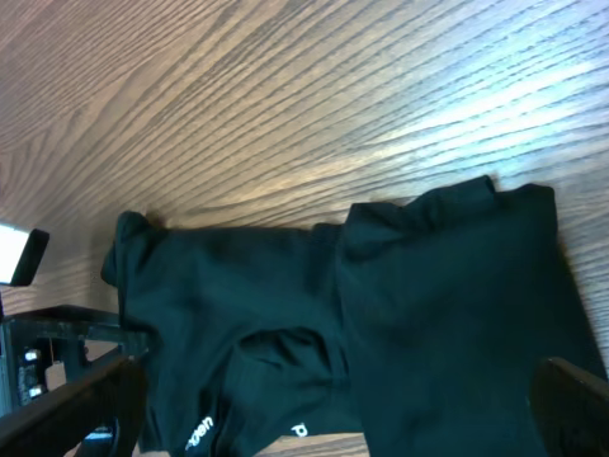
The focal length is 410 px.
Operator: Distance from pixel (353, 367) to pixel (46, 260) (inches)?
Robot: 14.0
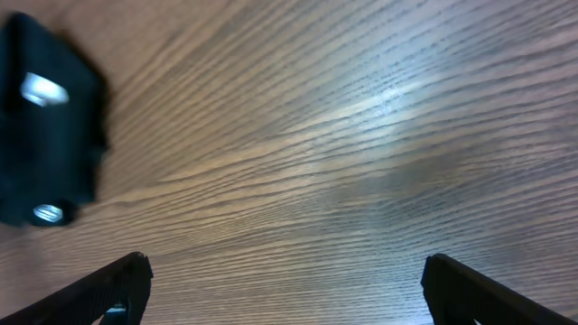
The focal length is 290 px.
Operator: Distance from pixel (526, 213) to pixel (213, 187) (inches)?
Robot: 9.1
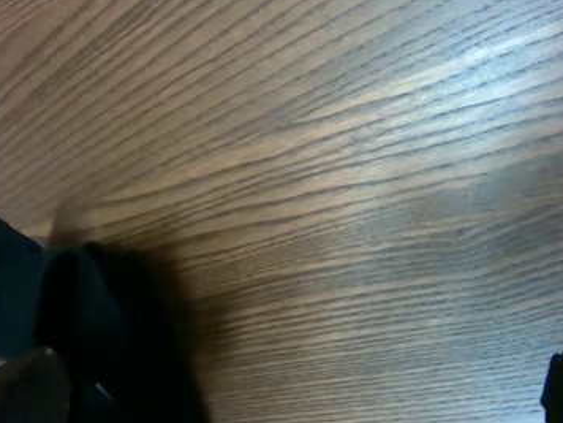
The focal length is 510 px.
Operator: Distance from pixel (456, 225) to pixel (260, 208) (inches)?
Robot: 3.9
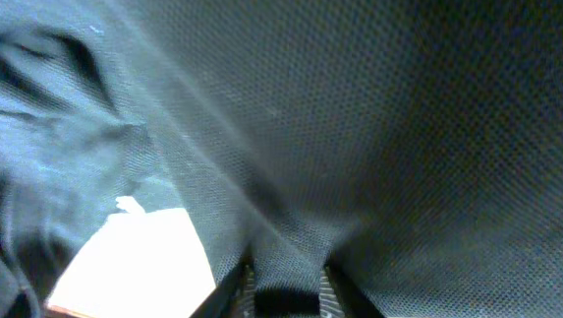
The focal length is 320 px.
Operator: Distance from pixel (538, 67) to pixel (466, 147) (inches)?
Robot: 0.8
